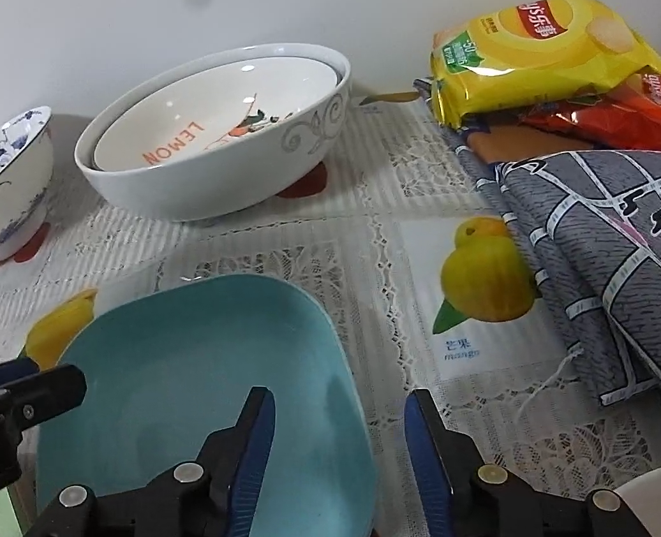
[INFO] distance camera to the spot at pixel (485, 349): 166 millimetres
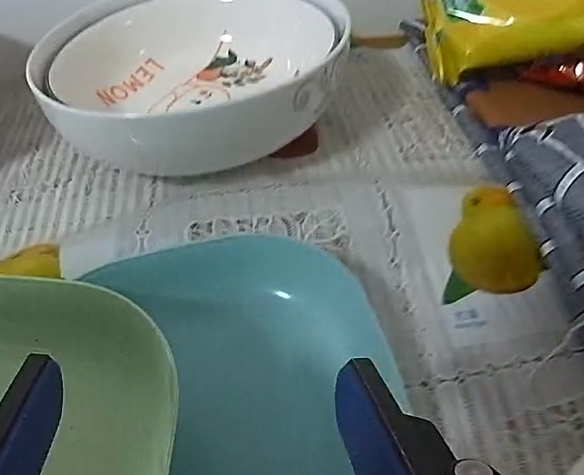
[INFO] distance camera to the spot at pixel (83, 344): 162 millimetres
